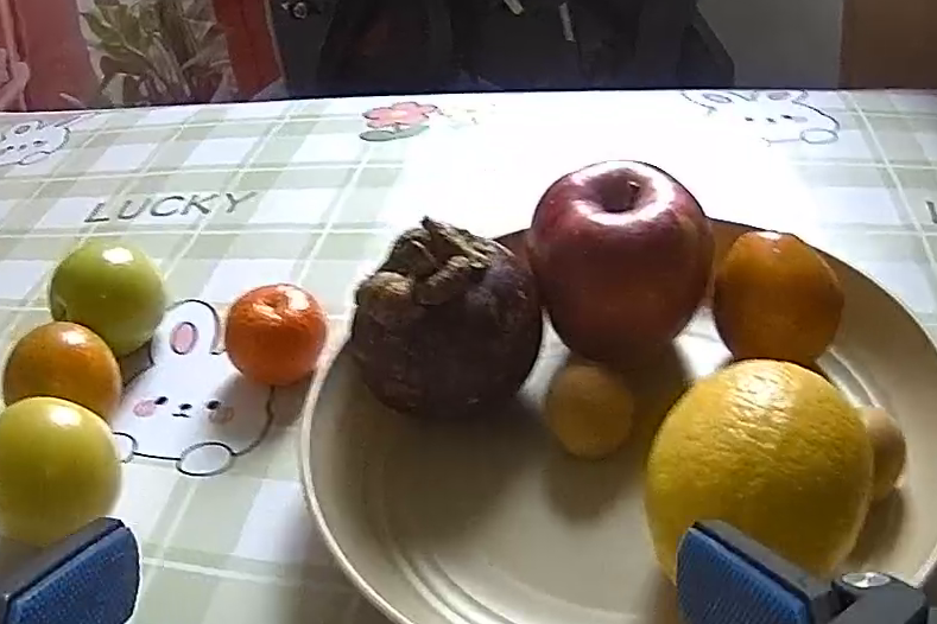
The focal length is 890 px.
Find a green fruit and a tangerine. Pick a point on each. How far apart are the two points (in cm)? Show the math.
Green fruit: at (107, 294), depth ≈ 31.9 cm
Tangerine: at (273, 336), depth ≈ 29.9 cm
Difference in the image plane ≈ 6.7 cm
Depth difference = 31.9 - 29.9 = 2.0 cm
Distance = √(difference in the image plane² + depth difference²) = √(6.7² + 2.0²) = 7.0 cm
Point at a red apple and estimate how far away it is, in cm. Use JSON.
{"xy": [620, 261], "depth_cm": 25.3}
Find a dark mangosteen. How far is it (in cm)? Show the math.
Pixel: (445, 320)
Edges: (354, 296), (536, 353)
Apparent span = √((536 - 354)² + (353 - 296)²) = 191 px
Real span ≈ 5.6 cm
Depth = focal length · real span / apparent span = 890 · 5.6 / 191 = 26.1 cm
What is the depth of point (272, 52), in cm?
129.2
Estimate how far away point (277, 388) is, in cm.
31.3
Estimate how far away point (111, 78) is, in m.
0.97
